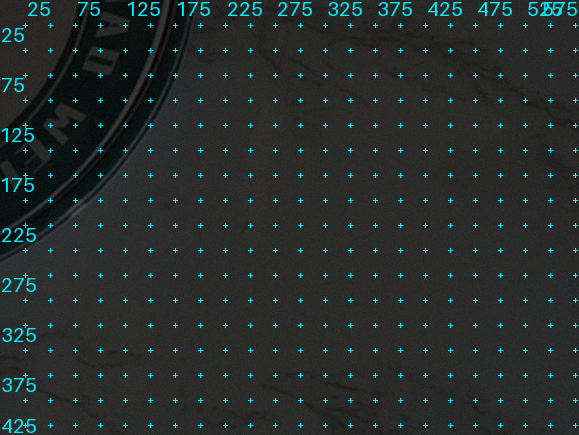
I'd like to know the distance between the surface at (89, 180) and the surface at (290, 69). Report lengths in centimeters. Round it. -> 8
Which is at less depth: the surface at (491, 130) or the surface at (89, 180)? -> surface at (89, 180)
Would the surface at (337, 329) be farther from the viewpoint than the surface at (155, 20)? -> yes
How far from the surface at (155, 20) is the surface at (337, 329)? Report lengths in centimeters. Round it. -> 11
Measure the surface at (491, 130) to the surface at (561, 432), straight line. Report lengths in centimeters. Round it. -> 10
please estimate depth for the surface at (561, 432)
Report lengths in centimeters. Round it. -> 23
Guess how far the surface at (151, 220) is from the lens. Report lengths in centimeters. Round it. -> 23
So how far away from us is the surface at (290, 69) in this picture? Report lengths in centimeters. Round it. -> 24
